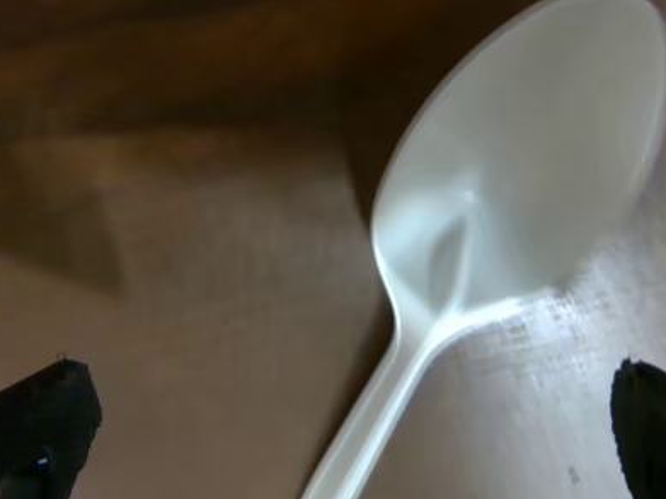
Does the spoon at (522,160) lie left or right of the jaws?
Answer: right
distance from camera to the spoon at (522,160) in cm? No need to be exact. Just the number.
Answer: 10
Determine the vertical component, in the gripper camera image, of the spoon at (522,160)'s offset from the gripper's pointing line. Answer in cm. No need to be exact. Just the number. Count up as positive.
Answer: 4
